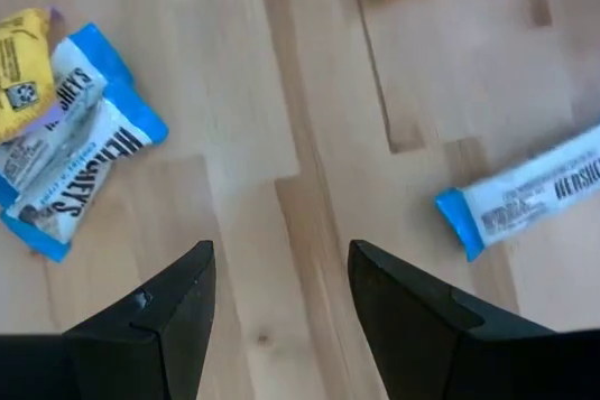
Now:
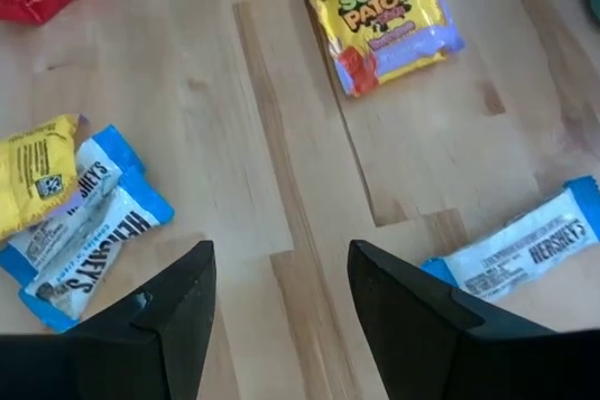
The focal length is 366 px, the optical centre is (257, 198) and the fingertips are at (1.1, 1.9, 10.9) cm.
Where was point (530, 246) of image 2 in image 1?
[556, 180]
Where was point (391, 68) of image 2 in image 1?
out of view
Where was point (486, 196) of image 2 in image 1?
[514, 125]
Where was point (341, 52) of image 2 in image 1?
out of view
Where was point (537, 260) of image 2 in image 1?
[561, 195]
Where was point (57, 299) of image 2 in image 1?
[43, 223]
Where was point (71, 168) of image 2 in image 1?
[46, 75]
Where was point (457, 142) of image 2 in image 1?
[491, 60]
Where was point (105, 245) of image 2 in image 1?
[93, 166]
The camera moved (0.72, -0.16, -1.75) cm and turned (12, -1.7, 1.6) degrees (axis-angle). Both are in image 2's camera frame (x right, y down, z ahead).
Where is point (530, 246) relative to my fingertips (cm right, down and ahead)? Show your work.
Same point in image 1: (556, 180)
Lens distortion: small
Without the rotation = (556, 180) rotated by (-12, 1.7, -1.6) degrees = (578, 249)
Parallax in x = 578 − 530 = 48 px
Pixels from centre = 578 − 257 = 321 px
Depth = (focal length × move right − pixels from centre × move ahead) ÷ parallax = (366 × 0.72 − 321 × (-1.75)) ÷ 48 = (263.52 − (-561.75)) ÷ 48 = 825.27 ÷ 48 = 17.2 cm
Right of the camera ≈ 13.0 cm
Down from the camera ≈ 2.3 cm
Offset = (right, down, depth) − fingertips = (13.0, 2.3, 17.2) − (1.1, 1.9, 10.9) = (11.9, 0.4, 6.3) cm
Would the fingertips close on that exact spot? no
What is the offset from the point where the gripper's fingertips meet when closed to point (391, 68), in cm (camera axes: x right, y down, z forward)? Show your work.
Same point in image 1: out of view, so can't triangulate
Depth ≈ 19.5 cm
Right of the camera = (x − centre x) × depth ÷ focal length = (391 − 257) × 19.5 ÷ 366 = 7.1 cm
Down from the camera = (y − centre y) × depth ÷ focal length = (68 − 198) × 19.5 ÷ 366 = -6.9 cm
Offset = (right, down, depth) − fingertips = (7.1, -6.9, 19.5) − (1.1, 1.9, 10.9) = (6.0, -8.8, 8.6) cm
Would the fingertips close on that exact spot? no
